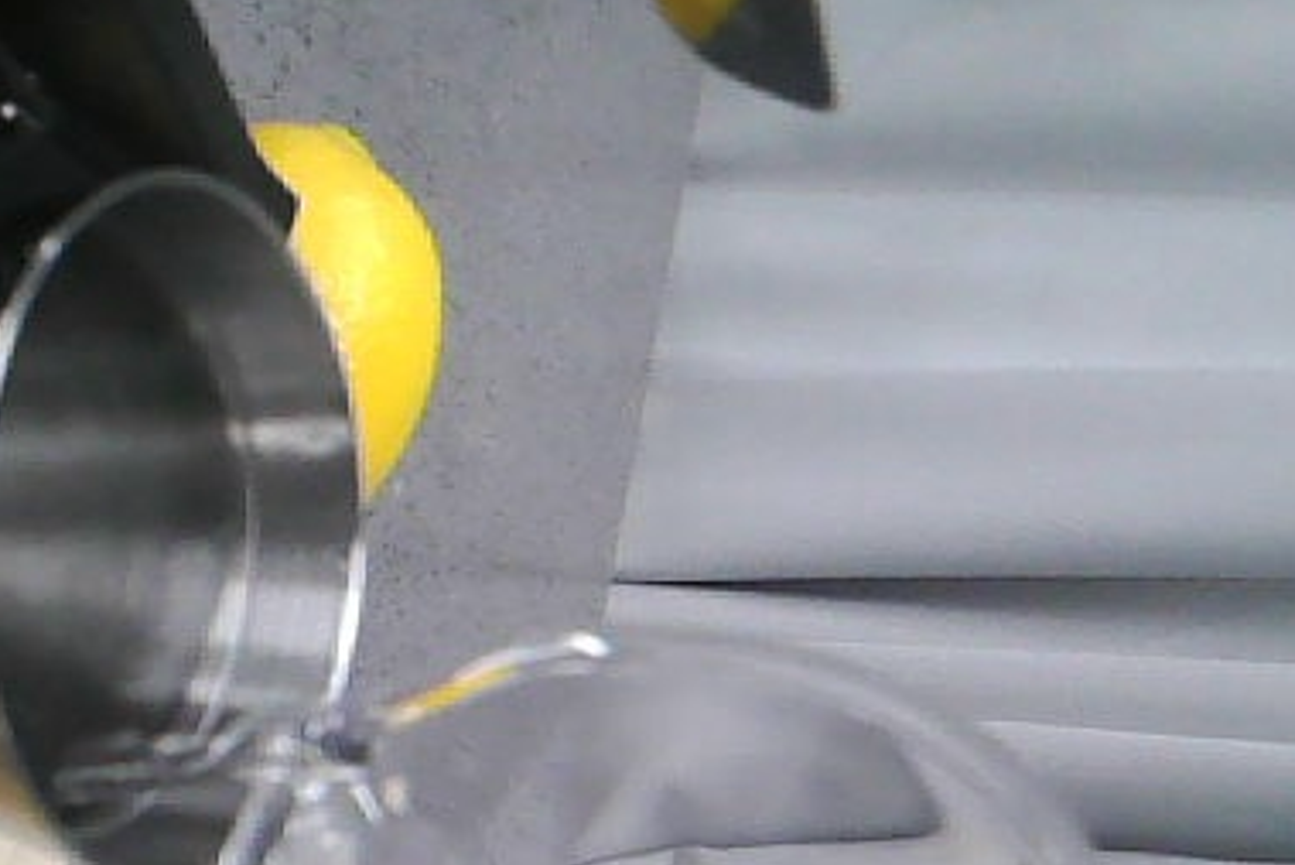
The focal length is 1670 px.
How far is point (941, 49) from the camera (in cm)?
73.0
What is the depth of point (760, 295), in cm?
72.4
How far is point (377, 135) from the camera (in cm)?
46.5
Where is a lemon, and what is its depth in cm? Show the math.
Position in the image: (360, 237)
Edge pixels: (325, 126), (418, 423)
Size in the image = sqrt((418 - 325)^2 + (423 - 126)^2) = 311 px
Real size ≈ 5.6 cm
Depth = focal length * real size / size in the image = 1670 * 5.6 / 311 = 30.1 cm
